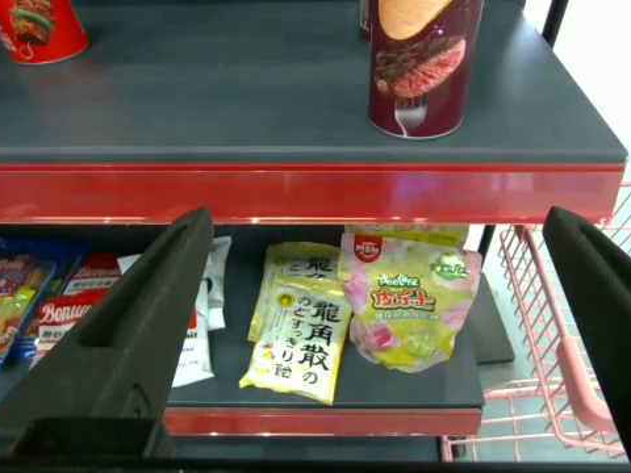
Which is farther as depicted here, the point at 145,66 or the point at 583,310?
the point at 145,66

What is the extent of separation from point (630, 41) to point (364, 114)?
3.122 meters

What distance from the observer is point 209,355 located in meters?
0.634

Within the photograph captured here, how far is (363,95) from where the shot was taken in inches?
12.68

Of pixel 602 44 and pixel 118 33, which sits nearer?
pixel 118 33

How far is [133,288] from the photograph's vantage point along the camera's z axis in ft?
0.314

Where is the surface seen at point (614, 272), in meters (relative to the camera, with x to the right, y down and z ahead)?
(0.070, 0.008, 0.095)

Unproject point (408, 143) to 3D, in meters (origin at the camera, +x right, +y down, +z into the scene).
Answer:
(0.060, -0.059, 0.272)

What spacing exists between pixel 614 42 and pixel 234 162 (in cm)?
313.6

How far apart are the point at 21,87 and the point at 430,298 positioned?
452 millimetres

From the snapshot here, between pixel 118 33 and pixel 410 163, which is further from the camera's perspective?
pixel 118 33

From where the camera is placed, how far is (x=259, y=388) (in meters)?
0.594

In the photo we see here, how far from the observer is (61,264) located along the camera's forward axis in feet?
2.432

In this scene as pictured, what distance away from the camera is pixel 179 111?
319 mm

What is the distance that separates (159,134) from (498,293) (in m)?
1.240

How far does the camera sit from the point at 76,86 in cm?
35.9

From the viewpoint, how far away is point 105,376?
75 millimetres

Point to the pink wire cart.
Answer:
[577,381]
